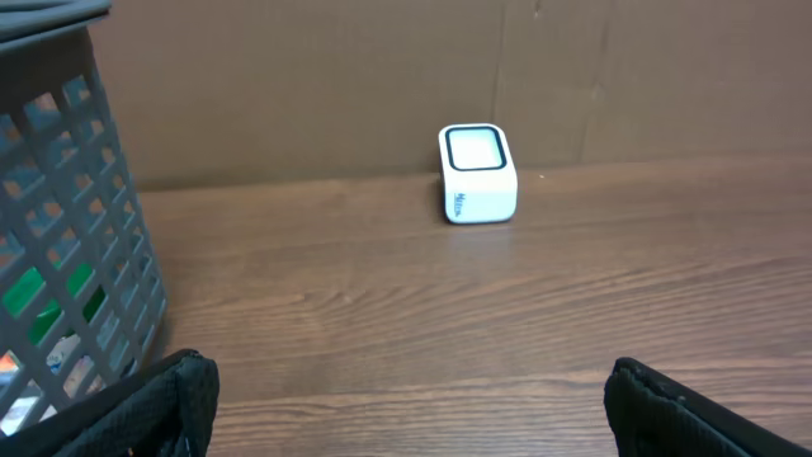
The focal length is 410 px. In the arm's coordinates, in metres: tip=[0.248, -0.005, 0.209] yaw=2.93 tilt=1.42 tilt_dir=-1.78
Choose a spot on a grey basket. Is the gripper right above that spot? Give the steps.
Grey basket: at (74, 235)
Going straight down, the gripper lands: below the picture
Error right in the picture ≈ -0.205 m
Error up in the picture ≈ 0.143 m
Picture right, in the arm's axes = (cos(yaw), sin(yaw)) = (cos(2.93), sin(2.93)) = (-0.978, 0.210)
Picture up, in the arm's axes = (-sin(yaw), cos(yaw)) = (-0.210, -0.978)
Move = error right · picture right + error up · picture up = -0.205 · (-0.978, 0.210) + 0.143 · (-0.210, -0.978) = (0.170, -0.183) m
Goal = tip + move = (0.248, -0.005) + (0.170, -0.183) = (0.418, -0.188) m
Distance to move = √(0.170² + (-0.183)²) = 0.250 m
Lined up (within 0.02 m)? 0.250 ≥ 0.02, so no
